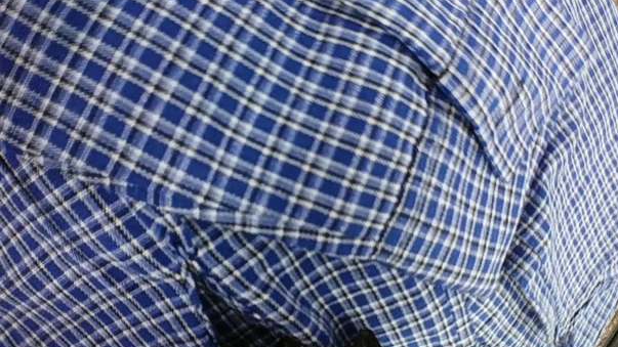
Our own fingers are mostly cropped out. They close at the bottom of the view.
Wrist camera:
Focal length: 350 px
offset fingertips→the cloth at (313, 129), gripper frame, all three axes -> 0.4 cm left, 6.0 cm up and 1.6 cm forward
